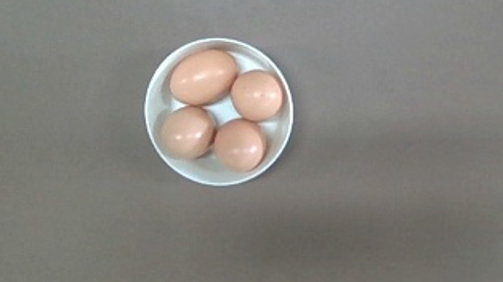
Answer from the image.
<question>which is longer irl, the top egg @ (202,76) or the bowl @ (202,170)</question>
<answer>the bowl</answer>
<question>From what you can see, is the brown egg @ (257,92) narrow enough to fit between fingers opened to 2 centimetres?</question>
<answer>no</answer>
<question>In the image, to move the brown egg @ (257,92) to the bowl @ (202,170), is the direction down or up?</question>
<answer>down</answer>
